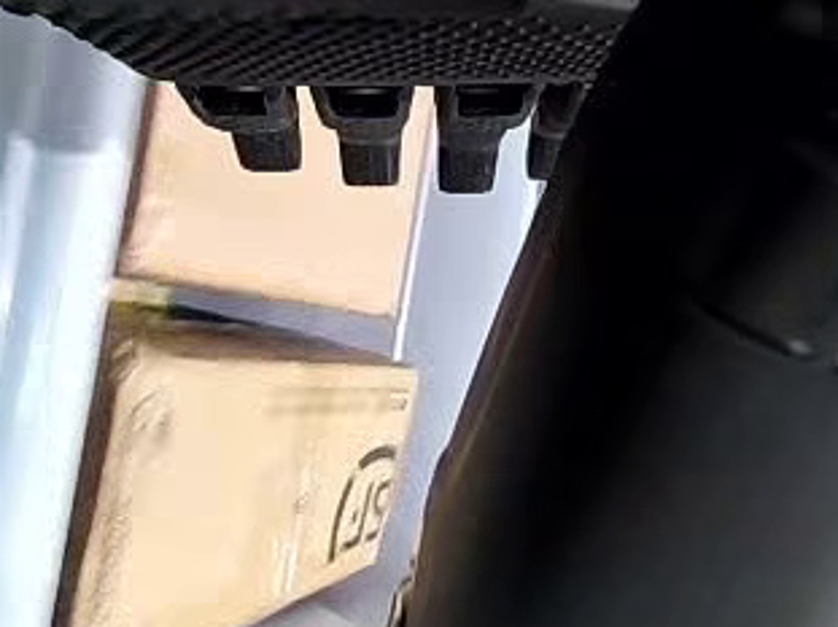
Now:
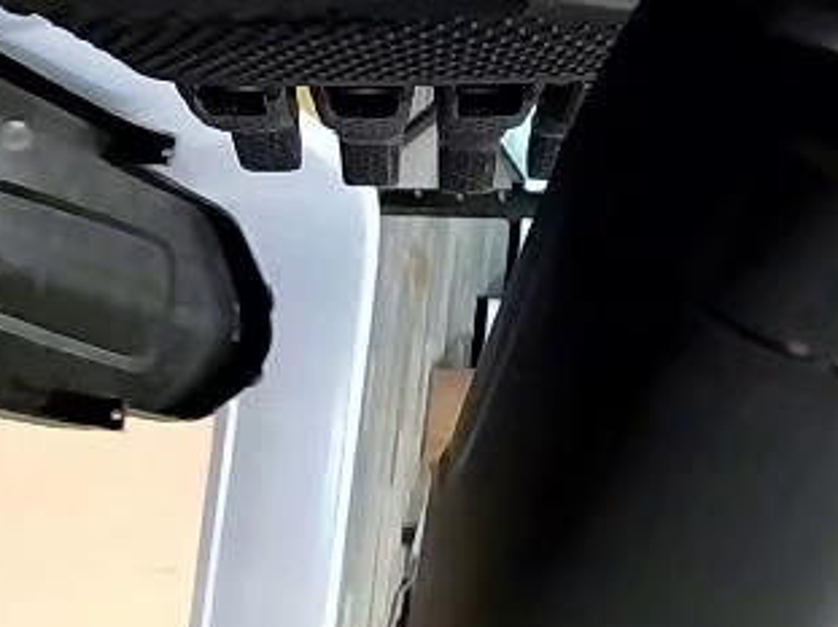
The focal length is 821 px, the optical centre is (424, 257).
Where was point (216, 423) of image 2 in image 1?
hidden
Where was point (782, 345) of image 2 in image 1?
on the gripper
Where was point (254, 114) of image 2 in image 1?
on the gripper
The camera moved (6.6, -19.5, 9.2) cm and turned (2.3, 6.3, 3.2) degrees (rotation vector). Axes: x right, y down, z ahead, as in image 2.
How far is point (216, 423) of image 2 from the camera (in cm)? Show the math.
Match in image 1: hidden, so can't triangulate
Depth ≈ 52.4 cm
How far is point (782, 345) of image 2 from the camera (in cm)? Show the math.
Match in image 1: it moves with the camera, so can't triangulate
Depth ≈ 5.8 cm
